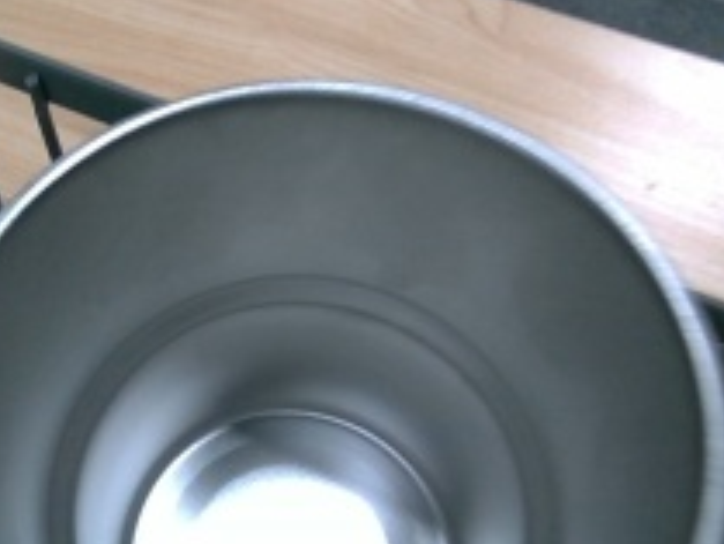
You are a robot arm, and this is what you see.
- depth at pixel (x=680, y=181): 27.3 centimetres.
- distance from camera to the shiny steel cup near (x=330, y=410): 11.5 centimetres.
